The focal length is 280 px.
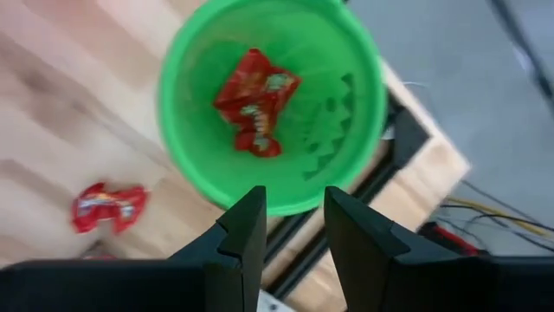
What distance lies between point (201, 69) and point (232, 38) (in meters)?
0.047

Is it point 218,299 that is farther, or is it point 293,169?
point 293,169

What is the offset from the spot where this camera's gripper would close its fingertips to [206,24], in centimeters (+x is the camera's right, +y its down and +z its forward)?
(-5.6, -10.3, 7.5)

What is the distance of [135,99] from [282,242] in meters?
0.240

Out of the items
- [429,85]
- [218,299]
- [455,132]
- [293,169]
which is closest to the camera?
[218,299]

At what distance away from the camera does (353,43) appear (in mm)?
213

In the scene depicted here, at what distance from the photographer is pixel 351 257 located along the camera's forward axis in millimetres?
78

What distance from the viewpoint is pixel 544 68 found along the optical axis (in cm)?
148.2

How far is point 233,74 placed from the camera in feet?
1.002

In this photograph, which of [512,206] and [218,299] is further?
[512,206]

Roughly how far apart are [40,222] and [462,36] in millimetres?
1661

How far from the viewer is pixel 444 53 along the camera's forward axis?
132.2cm

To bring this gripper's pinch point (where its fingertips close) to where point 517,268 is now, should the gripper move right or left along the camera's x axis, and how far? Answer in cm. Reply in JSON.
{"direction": "right", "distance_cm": 2.0}

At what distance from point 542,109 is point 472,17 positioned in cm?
71.3

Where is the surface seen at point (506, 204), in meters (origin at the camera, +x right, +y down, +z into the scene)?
(1.359, 0.296, 1.635)

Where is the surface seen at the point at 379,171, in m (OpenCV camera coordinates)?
(0.139, 0.023, 0.376)

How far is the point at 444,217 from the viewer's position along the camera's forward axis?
1.509 meters

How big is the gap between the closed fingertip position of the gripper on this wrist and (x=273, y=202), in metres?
0.117

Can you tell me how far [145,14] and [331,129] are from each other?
8.75 inches

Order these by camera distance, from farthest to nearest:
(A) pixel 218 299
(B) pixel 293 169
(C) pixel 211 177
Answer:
1. (B) pixel 293 169
2. (C) pixel 211 177
3. (A) pixel 218 299

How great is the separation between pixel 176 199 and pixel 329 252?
0.223 metres

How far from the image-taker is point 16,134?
283 millimetres

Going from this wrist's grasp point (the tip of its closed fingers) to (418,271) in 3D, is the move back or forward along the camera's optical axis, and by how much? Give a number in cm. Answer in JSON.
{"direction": "back", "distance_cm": 6.0}

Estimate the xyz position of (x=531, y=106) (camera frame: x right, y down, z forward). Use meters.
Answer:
(1.393, -0.258, 1.518)

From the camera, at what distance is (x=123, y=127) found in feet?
1.001

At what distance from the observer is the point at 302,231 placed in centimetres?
37.9

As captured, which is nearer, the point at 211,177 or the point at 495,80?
the point at 211,177
